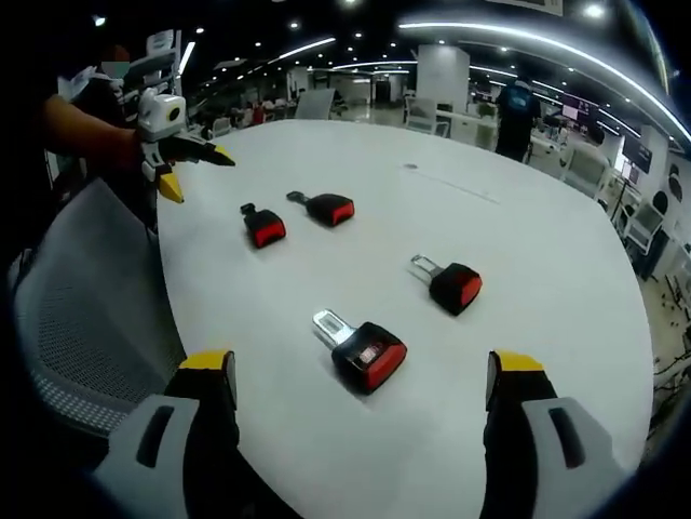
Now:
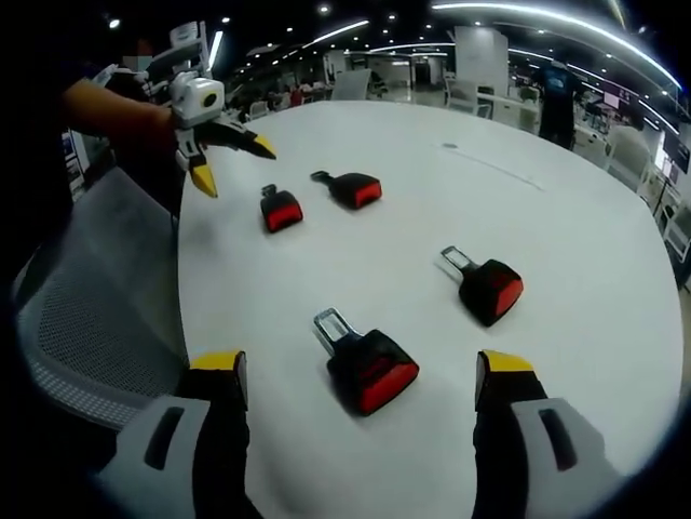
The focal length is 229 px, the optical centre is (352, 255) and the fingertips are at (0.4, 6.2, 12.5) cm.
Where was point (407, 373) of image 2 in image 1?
[398, 354]
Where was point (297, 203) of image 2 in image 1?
[280, 221]
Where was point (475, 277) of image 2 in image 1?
[441, 278]
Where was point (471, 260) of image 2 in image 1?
[437, 265]
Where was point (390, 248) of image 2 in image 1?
[366, 258]
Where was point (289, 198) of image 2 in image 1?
[272, 216]
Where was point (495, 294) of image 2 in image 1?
[459, 290]
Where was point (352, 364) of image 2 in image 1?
[351, 352]
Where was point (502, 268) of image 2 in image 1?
[463, 269]
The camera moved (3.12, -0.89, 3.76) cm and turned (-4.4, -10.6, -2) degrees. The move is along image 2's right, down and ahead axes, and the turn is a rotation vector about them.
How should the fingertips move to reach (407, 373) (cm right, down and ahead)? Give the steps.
Same point in image 1: (398, 354)
Lens distortion: too large to triangulate
Depth ≈ 13.1 cm
Right of the camera ≈ 3.6 cm
Down from the camera ≈ 7.6 cm
From the fingertips = (right, down, depth) − fingertips = (3.6, 7.6, 13.1) − (0.4, 6.2, 12.5) = (3.2, 1.4, 0.6) cm
Between the fingers? maybe
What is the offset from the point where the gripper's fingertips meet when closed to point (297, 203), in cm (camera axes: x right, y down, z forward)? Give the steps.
Same point in image 1: (280, 221)
Lens distortion: small
With the camera's turn undone = (280, 221) rotated by (4.4, 10.6, 2) degrees = (325, 203)
Disparity in x = 325 − 297 = 28 px
Pixels from centre = 325 − 352 = -27 px
Depth = (focal length × move right − pixels from centre × move ahead) ÷ disparity = (229 × 3.12 − (-27) × 3.76) ÷ 28 = (714.48 − (-101.52)) ÷ 28 = 816 ÷ 28 = 29.1 cm
Right of the camera ≈ -7.3 cm
Down from the camera ≈ -6.9 cm
From the fingertips = (right, down, depth) − fingertips = (-7.3, -6.9, 29.1) − (0.4, 6.2, 12.5) = (-7.7, -13.1, 16.6) cm
Between the fingers? no
